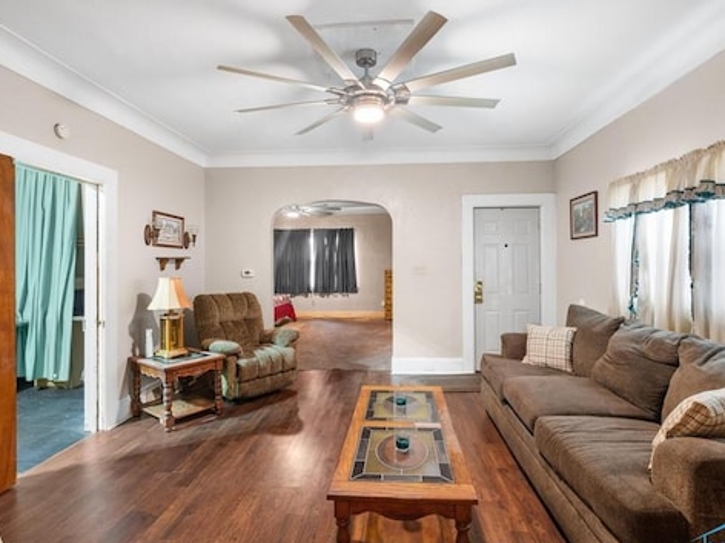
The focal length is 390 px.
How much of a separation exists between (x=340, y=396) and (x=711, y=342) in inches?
119

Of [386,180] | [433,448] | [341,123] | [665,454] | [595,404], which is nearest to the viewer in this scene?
[665,454]

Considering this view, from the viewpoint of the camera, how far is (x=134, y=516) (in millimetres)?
2162

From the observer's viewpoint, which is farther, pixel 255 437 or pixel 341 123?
pixel 341 123

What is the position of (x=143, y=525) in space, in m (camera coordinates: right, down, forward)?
(-1.13, 1.31, 2.09)

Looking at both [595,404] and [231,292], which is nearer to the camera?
[595,404]

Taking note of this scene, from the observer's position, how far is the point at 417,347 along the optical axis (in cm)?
479

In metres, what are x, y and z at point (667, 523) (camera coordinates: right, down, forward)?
(1.05, 0.86, 1.33)

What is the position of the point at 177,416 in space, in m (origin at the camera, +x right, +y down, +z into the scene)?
(-1.55, 1.22, 3.38)

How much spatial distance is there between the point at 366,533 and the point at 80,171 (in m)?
3.12

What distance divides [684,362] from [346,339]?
542 cm

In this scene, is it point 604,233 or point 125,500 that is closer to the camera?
point 125,500

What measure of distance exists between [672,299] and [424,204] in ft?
8.94

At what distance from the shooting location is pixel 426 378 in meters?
4.60

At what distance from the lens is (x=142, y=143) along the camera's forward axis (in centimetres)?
372

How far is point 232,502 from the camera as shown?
2.27 m

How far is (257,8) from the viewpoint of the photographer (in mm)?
2088

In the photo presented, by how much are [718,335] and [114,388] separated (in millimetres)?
4348

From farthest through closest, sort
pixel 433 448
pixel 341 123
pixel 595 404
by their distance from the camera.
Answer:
pixel 341 123 > pixel 595 404 > pixel 433 448

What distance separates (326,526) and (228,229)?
3.75 metres

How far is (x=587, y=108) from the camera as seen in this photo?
3.43m

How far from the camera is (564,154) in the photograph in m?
4.32

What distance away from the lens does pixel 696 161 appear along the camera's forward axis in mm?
2341
